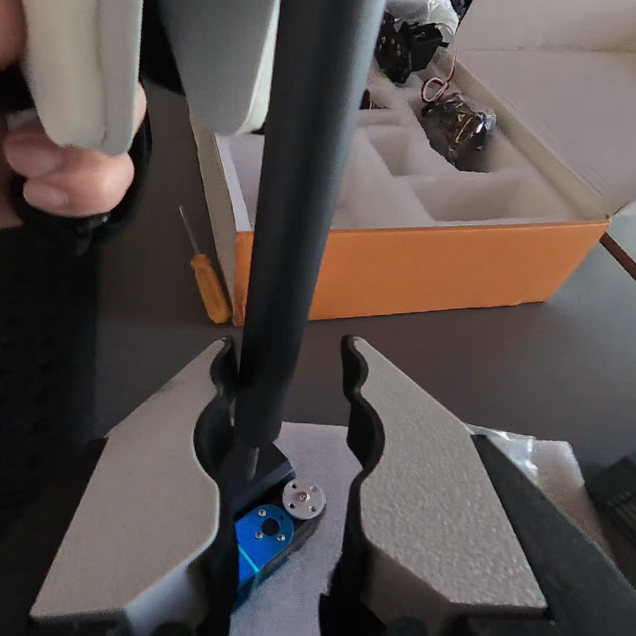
Of the pair the blue bracket @ (262, 533) and point (582, 379), the one farther out is point (582, 379).
Between the silver disc @ (303, 497) and the small yellow screwdriver @ (206, 284), the one that comes first in depth is the silver disc.
Point (170, 614) is at a depth of 61 millimetres.
Between point (136, 300) and the small black servo @ (262, 476), the one closer to the camera is the small black servo @ (262, 476).
